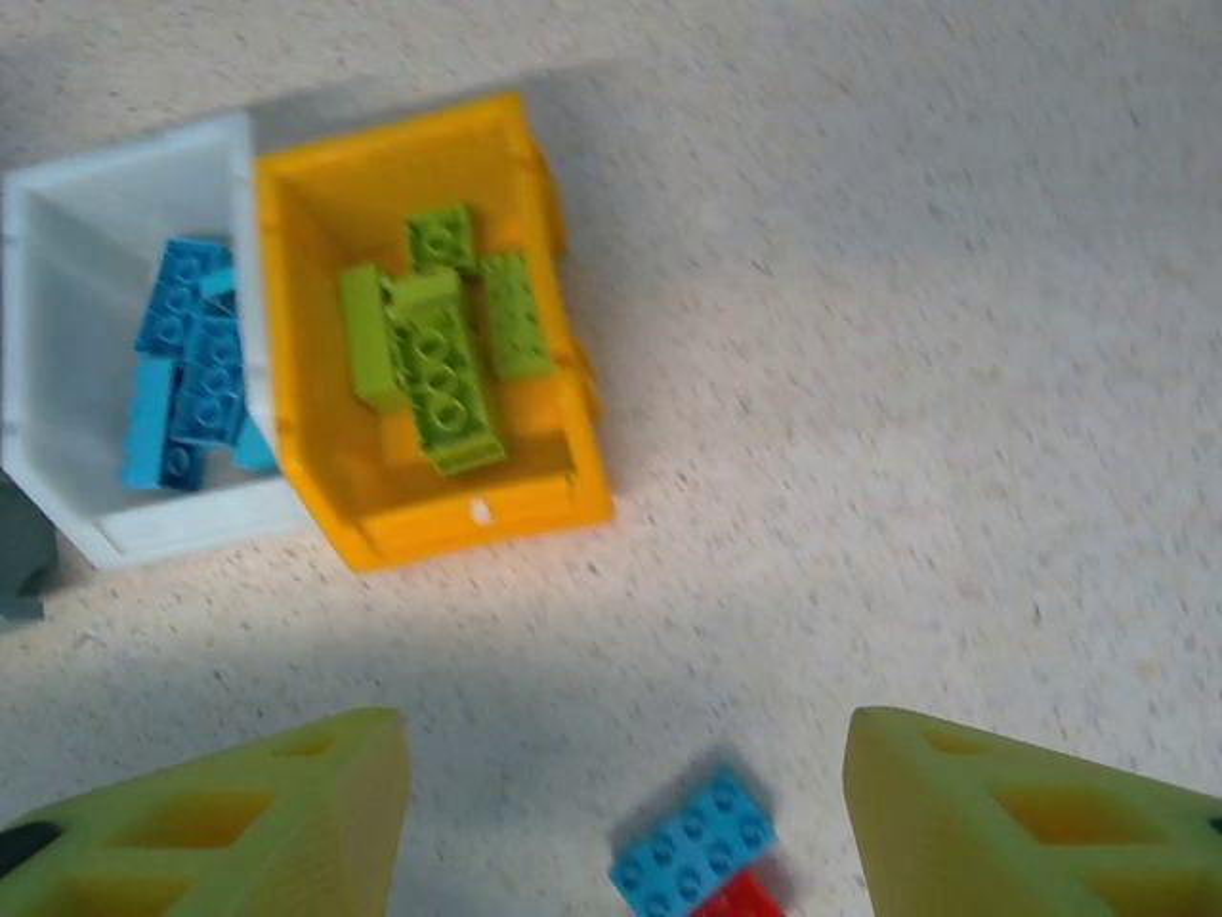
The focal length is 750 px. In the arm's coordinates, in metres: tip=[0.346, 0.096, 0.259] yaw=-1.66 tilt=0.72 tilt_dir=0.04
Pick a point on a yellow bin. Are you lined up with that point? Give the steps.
Yellow bin: at (478, 518)
Where the gripper would land if lowered vertically: (689, 685)
Offset right in the image ≈ -0.085 m
Offset up in the image ≈ 0.069 m
Image right, in the arm's axes = (cos(yaw), sin(yaw)) = (cos(-1.66), sin(-1.66)) = (-0.089, -0.996)
Image up, in the arm's axes = (-sin(yaw), cos(yaw)) = (0.996, -0.089)
Move = offset right × image right + offset up × image up = -0.085 × (-0.089, -0.996) + 0.069 × (0.996, -0.089) = (0.076, 0.079) m
New position = tip + move = (0.346, 0.096) + (0.076, 0.079) = (0.422, 0.175) m
Length of the move = √(0.076² + 0.079²) = 0.110 m
Lined up (within 0.02 m)? 0.110 ≥ 0.02, so no
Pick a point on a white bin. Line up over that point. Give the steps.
White bin: at (191, 526)
Where the gripper would land if lowered vertically: (689, 685)
Offset right in the image ≈ -0.218 m
Offset up in the image ≈ 0.070 m
Image right, in the arm's axes = (cos(yaw), sin(yaw)) = (cos(-1.66), sin(-1.66)) = (-0.089, -0.996)
Image up, in the arm's axes = (-sin(yaw), cos(yaw)) = (0.996, -0.089)
Move = offset right × image right + offset up × image up = -0.218 × (-0.089, -0.996) + 0.070 × (0.996, -0.089) = (0.089, 0.211) m
New position = tip + move = (0.346, 0.096) + (0.089, 0.211) = (0.435, 0.307) m
Length of the move = √(0.089² + 0.211²) = 0.229 m
Lined up before the move (within 0.02 m)? 0.229 ≥ 0.02, so no
